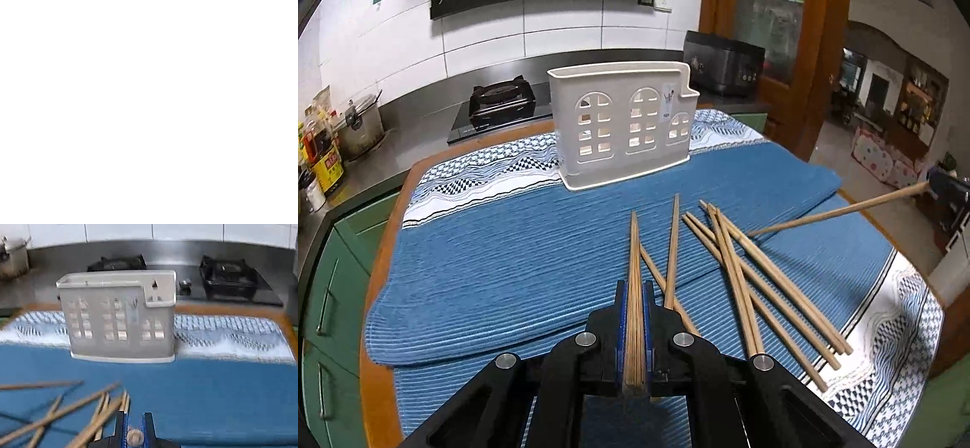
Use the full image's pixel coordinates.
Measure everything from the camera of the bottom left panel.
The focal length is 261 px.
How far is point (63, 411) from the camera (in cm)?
35.2
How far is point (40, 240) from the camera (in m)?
1.223
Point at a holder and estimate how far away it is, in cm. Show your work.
Position in the image: (118, 321)
Edges: (64, 316), (173, 316)
Apparent size = 173 - 64 = 109 px
Physical size ≈ 18.5 cm
Depth = focal length × physical size / apparent size = 261 × 18.5 / 109 = 44.3 cm
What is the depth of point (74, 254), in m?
1.210
